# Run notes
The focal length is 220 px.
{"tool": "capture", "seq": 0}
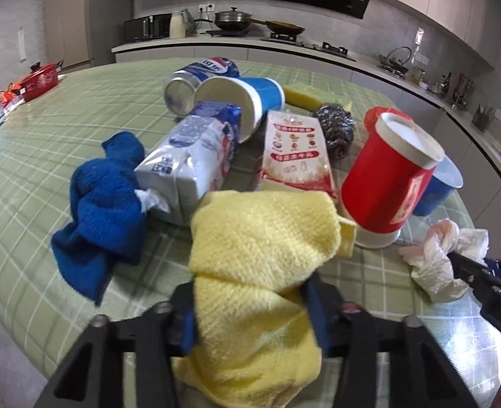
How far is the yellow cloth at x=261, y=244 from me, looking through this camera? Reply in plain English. It's roughly 8.6 centimeters from the lens.
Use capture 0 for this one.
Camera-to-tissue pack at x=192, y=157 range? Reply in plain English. 11.7 centimeters from the camera.
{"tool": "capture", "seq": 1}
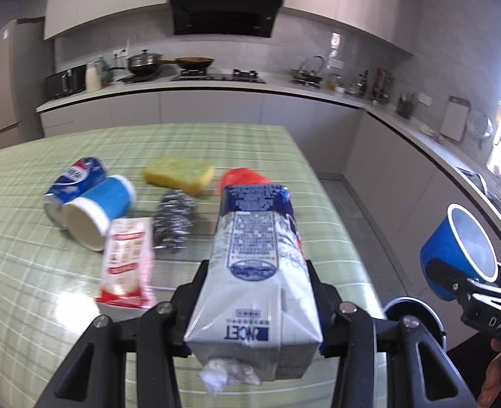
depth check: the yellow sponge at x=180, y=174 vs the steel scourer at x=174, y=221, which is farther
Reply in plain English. I'd go with the yellow sponge.
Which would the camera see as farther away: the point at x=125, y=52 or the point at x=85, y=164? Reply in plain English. It's the point at x=125, y=52.
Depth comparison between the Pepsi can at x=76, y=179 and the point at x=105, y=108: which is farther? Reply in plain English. It's the point at x=105, y=108.
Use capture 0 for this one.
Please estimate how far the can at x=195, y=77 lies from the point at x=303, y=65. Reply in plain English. Around 145.4 centimeters.
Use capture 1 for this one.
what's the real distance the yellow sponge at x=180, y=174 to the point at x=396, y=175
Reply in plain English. That's roughly 144.0 centimeters.
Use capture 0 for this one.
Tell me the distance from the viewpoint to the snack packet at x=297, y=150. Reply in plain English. 16.3 centimeters or so.
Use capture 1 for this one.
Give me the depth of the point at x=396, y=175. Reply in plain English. Maybe 124.6 centimeters.
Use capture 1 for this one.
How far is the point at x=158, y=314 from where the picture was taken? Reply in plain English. About 7.1 centimeters.
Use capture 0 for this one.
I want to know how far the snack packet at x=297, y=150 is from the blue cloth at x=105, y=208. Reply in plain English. 13.7 centimeters
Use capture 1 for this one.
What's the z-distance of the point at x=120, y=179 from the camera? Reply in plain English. The depth is 24.7 centimeters.
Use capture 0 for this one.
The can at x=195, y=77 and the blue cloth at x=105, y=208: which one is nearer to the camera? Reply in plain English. The blue cloth is nearer.
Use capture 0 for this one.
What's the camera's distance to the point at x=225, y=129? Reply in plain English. I'd say 15.0 centimeters.
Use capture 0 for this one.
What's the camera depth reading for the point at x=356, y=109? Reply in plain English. About 33.1 centimeters from the camera.
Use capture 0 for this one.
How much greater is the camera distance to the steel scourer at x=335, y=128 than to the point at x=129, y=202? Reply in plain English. Approximately 8.0 centimeters.
